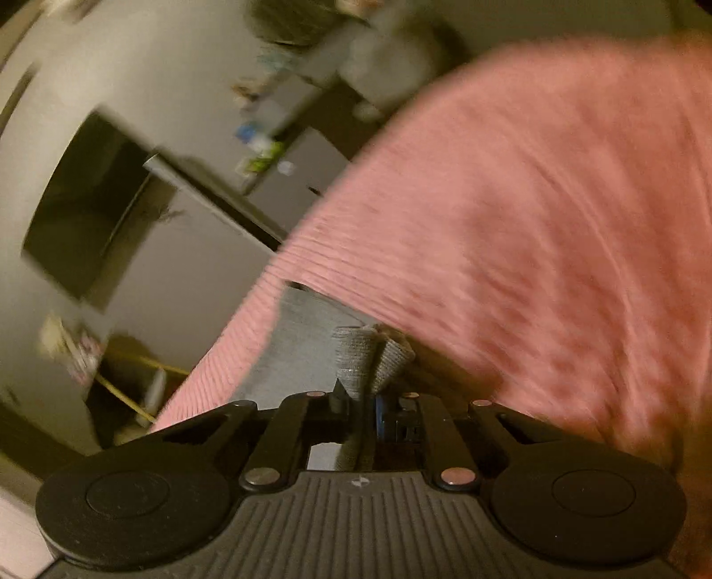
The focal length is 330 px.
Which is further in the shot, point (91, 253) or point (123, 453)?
point (91, 253)

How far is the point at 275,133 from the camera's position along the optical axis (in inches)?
53.01

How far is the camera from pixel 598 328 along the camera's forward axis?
0.377 feet

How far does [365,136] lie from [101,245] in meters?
1.512

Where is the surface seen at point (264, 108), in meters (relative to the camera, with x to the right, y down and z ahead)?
(-0.418, -0.823, 1.196)

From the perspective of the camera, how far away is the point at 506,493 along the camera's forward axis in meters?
0.050

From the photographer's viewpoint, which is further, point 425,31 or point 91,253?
point 91,253

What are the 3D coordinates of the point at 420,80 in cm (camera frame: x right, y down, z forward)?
(22.5, -87.2, 109.0)

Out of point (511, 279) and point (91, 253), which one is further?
point (91, 253)

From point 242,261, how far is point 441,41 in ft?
5.105

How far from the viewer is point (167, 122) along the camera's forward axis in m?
1.287

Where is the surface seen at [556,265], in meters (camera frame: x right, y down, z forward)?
(0.095, -0.018, 0.143)

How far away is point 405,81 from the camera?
108.7 cm

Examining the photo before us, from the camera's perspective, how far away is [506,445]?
0.213ft

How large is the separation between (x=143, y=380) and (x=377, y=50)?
2235 mm

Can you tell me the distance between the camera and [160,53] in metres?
1.090

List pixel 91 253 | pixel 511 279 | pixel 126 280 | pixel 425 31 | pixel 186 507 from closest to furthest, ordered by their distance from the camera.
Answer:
pixel 186 507, pixel 511 279, pixel 425 31, pixel 91 253, pixel 126 280

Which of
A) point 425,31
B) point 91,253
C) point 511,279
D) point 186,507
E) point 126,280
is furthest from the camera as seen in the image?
point 126,280

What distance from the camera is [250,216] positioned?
5.024 ft

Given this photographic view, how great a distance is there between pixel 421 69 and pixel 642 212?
127.5 centimetres

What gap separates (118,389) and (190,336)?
61.5 centimetres

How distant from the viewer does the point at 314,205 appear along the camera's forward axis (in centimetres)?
141.5

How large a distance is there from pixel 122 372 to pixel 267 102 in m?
1.817
